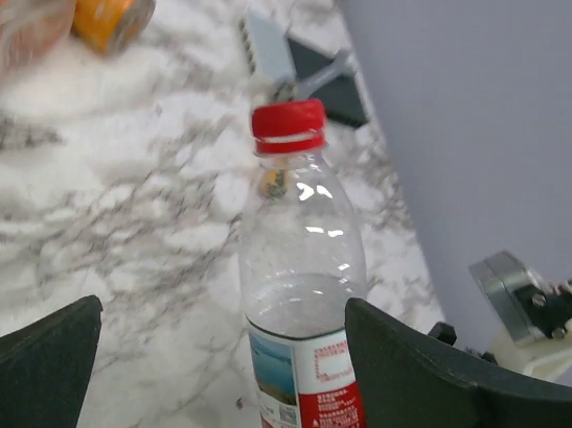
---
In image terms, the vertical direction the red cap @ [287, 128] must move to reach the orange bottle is up.
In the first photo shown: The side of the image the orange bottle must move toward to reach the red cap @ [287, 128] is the right.
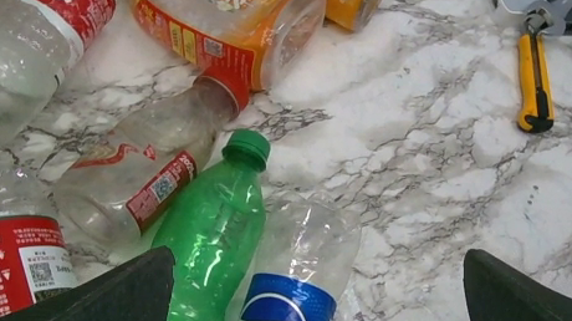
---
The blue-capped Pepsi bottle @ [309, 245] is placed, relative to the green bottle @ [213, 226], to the right in this shot.
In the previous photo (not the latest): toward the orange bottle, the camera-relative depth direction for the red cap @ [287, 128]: farther
